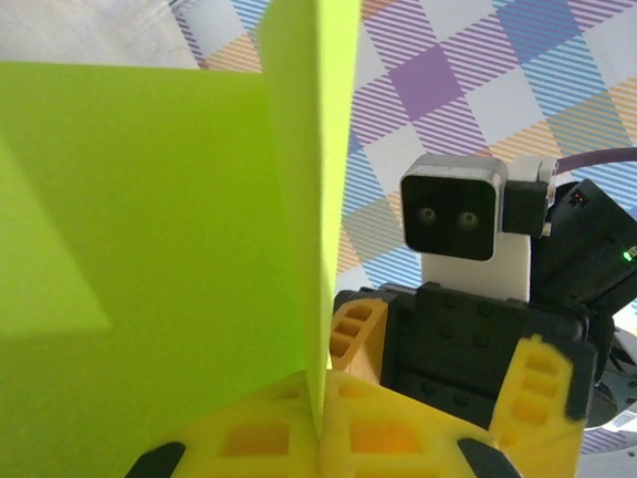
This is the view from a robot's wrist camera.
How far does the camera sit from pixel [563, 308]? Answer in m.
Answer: 0.234 metres
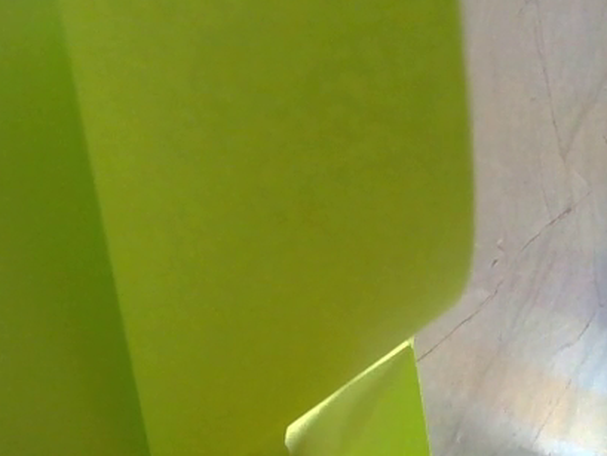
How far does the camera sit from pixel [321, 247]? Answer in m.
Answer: 0.083 metres
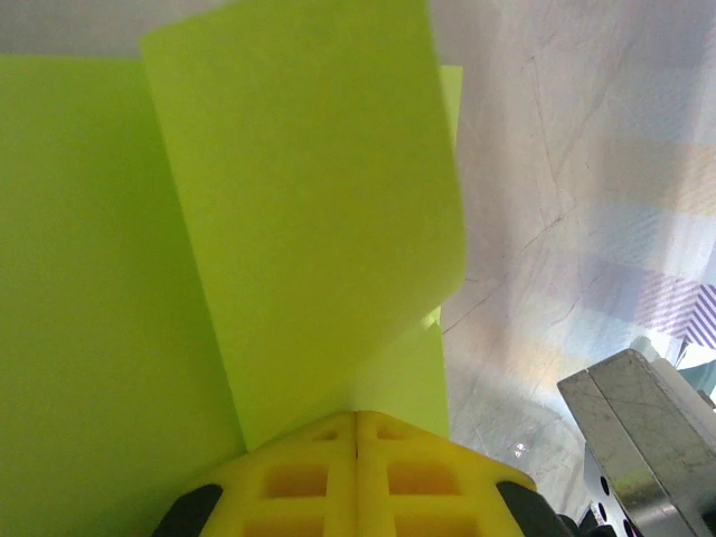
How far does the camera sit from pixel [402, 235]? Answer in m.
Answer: 0.088 metres
